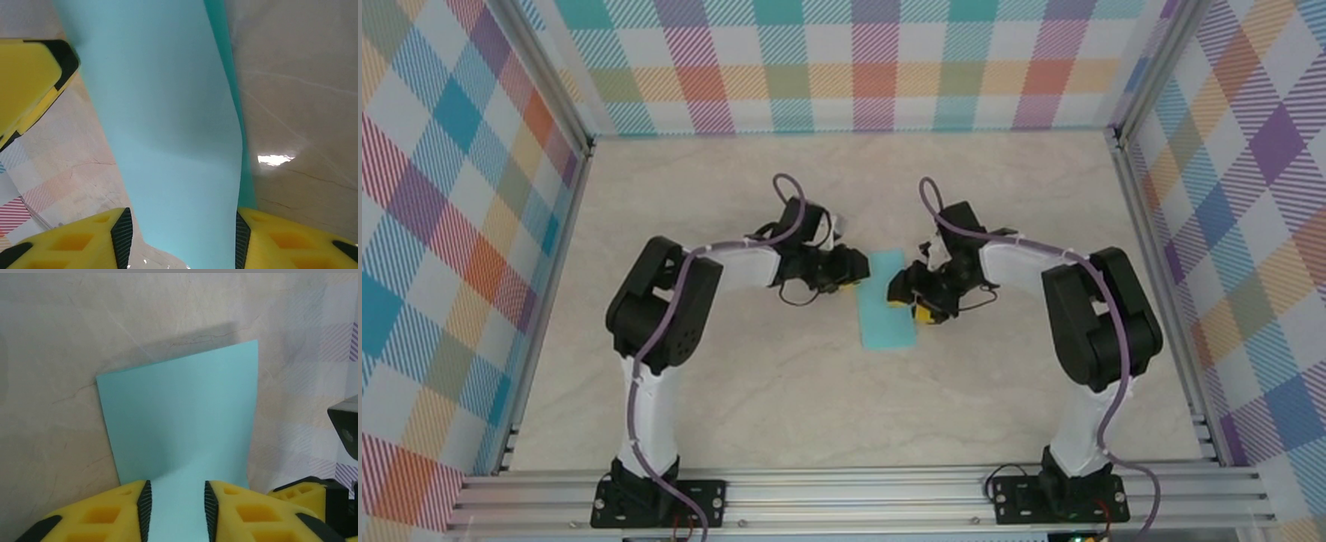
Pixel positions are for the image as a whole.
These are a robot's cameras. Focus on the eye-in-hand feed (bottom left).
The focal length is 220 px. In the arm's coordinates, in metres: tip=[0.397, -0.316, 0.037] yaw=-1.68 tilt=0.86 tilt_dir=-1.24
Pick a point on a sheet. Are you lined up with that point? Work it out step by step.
Sheet: pixel (179, 407)
Spot straight below the gripper: (156, 481)
Error right in the image ~ 0.013 m
Error up in the image ~ 0.034 m
Image right, in the arm's axes = (cos(yaw), sin(yaw)) = (cos(-1.68), sin(-1.68)) = (-0.109, -0.994)
Image up, in the arm's axes = (-sin(yaw), cos(yaw)) = (0.994, -0.109)
Move = error right * image right + error up * image up = 0.013 * (-0.109, -0.994) + 0.034 * (0.994, -0.109) = (0.032, -0.017) m
New position = tip + move = (0.397, -0.316) + (0.032, -0.017) = (0.429, -0.333) m
Length of the move = sqrt(0.032**2 + (-0.017)**2) = 0.036 m
Lined up (within 0.02 m)? 0.036 >= 0.02, so no
